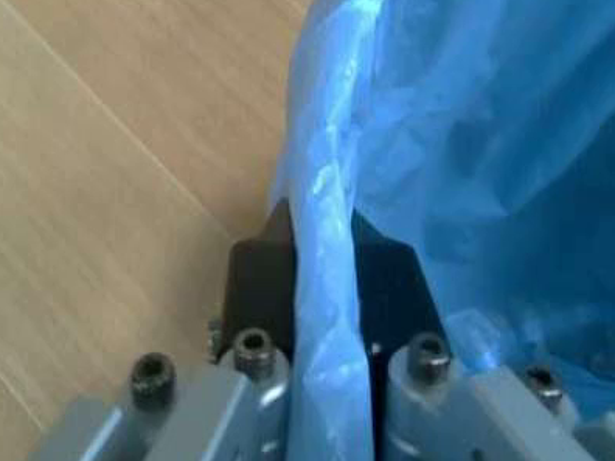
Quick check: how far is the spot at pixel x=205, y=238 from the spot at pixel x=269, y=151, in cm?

6.1

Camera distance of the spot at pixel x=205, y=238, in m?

0.313

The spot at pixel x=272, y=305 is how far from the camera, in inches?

4.2

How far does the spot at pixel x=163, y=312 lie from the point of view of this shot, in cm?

29.8

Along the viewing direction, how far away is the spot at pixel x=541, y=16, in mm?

183

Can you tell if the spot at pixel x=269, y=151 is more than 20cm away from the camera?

yes

